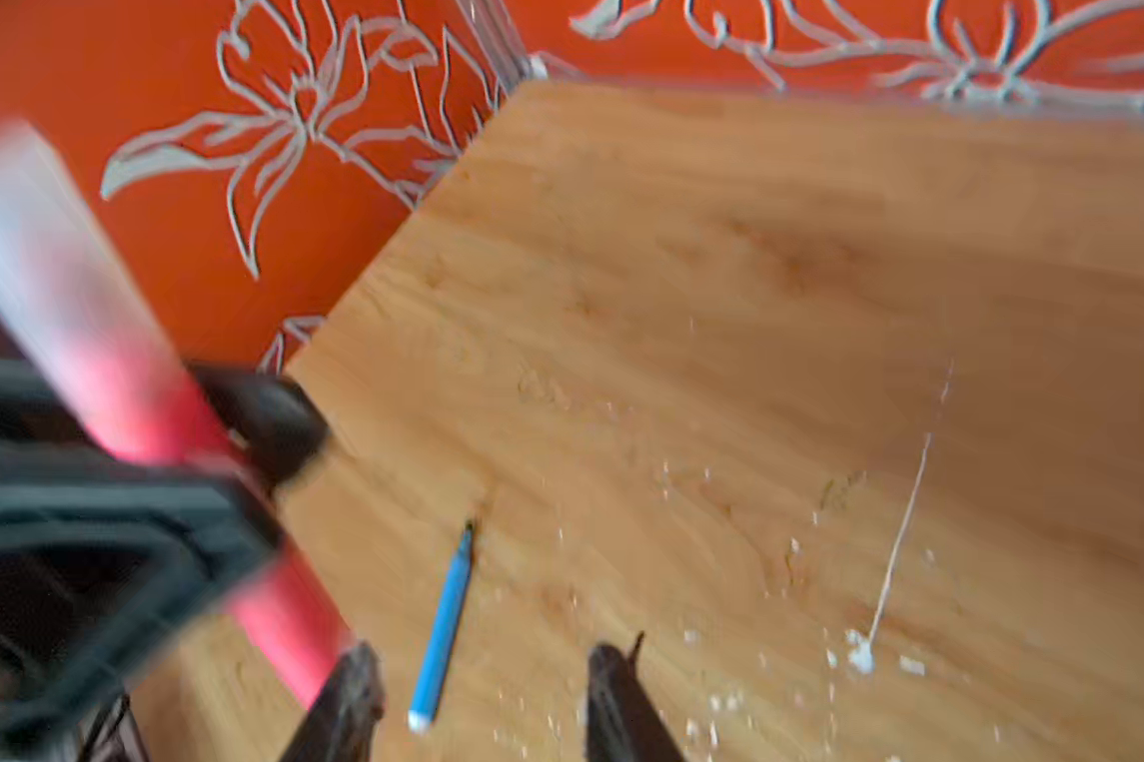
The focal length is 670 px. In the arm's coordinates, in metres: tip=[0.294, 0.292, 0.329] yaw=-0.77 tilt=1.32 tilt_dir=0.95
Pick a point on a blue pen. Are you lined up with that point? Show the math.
Blue pen: pixel (423, 711)
Going straight down, the gripper lands: below the picture
Gap right in the picture ≈ -0.201 m
Gap up in the picture ≈ 0.104 m
Picture right, in the arm's axes = (cos(yaw), sin(yaw)) = (cos(-0.77), sin(-0.77)) = (0.718, -0.696)
Picture up, in the arm's axes = (-sin(yaw), cos(yaw)) = (0.696, 0.718)
Move = gap right * picture right + gap up * picture up = -0.201 * (0.718, -0.696) + 0.104 * (0.696, 0.718) = (-0.072, 0.215) m
New position = tip + move = (0.294, 0.292) + (-0.072, 0.215) = (0.222, 0.507) m
Length of the move = sqrt((-0.072)^2 + 0.215^2) = 0.227 m
Lined up (within 0.02 m)? 0.227 >= 0.02, so no
